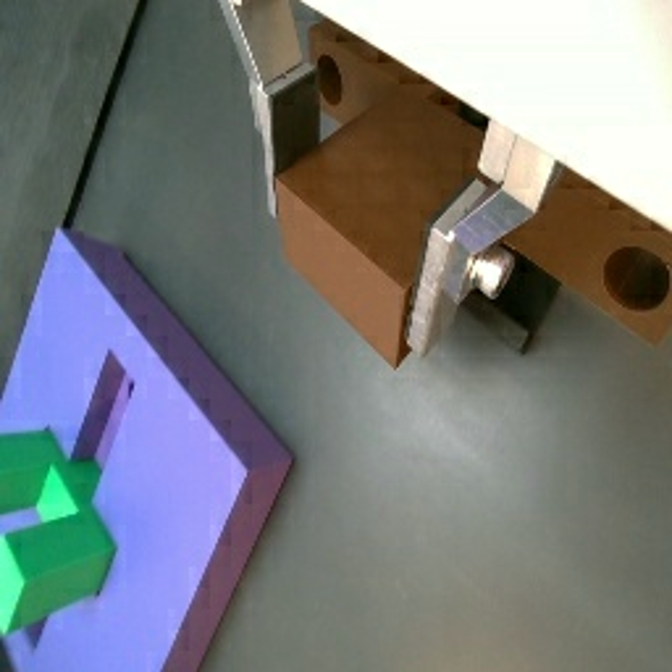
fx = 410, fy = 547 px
| closer to viewer the point at [106, 195] vs the point at [321, 248] | The point at [321, 248] |
| range to the point at [53, 261] | 32.3 cm |
| the point at [282, 502] depth from viewpoint | 27.9 cm |
| the point at [106, 195] ↔ the point at [282, 502] distance | 27.7 cm |
| more remote of the point at [481, 30] and the point at [190, 64] | The point at [190, 64] |
| the point at [321, 248] / the point at [245, 206] distance | 17.2 cm |
